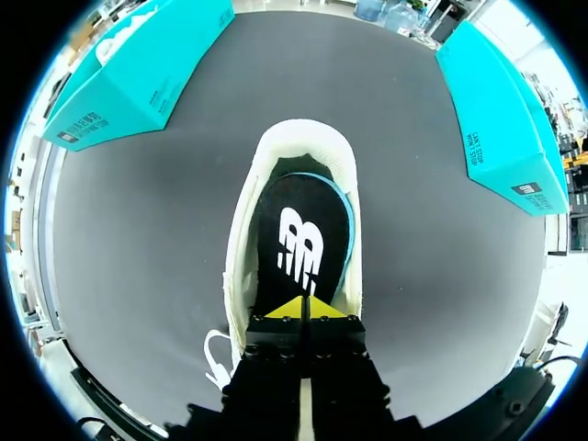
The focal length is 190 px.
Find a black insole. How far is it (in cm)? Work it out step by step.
Location: (313, 233)
Edges: (257, 244), (348, 246)
Size in the image = √((348 - 257)² + (246 - 244)²) = 91 px
Real size ≈ 5.1 cm
Distance = focal length × real size / size in the image = 190 × 5.1 / 91 = 10.6 cm
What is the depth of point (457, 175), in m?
0.202
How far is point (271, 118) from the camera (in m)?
0.188
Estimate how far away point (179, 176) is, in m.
0.179
